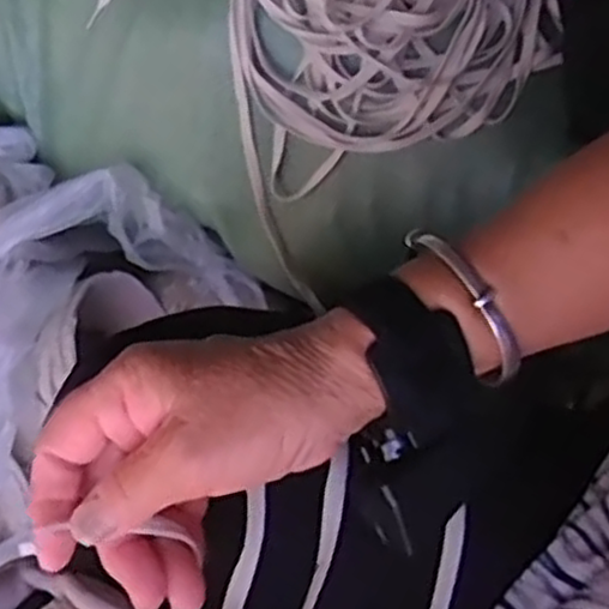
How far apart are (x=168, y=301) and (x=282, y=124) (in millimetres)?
270

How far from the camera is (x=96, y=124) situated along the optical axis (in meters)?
0.635

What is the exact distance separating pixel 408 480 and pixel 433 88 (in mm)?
304

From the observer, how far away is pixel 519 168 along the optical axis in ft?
1.898

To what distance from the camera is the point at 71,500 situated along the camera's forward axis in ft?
1.057

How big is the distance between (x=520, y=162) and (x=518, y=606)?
0.304 metres

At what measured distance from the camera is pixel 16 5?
0.621 meters

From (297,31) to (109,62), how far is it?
0.156 m

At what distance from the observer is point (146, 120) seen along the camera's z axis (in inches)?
24.34

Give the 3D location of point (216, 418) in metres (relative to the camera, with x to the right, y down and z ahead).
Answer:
(-0.031, 0.037, 0.293)

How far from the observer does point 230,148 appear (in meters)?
0.611

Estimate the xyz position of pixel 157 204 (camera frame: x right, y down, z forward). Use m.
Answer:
(-0.115, -0.079, 0.637)

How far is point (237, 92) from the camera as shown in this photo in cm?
57.5

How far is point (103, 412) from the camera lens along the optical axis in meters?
0.312

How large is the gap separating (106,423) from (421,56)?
1.174 feet

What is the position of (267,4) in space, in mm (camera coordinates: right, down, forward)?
(-25, -207, 543)

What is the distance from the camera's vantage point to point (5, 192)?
64.7cm
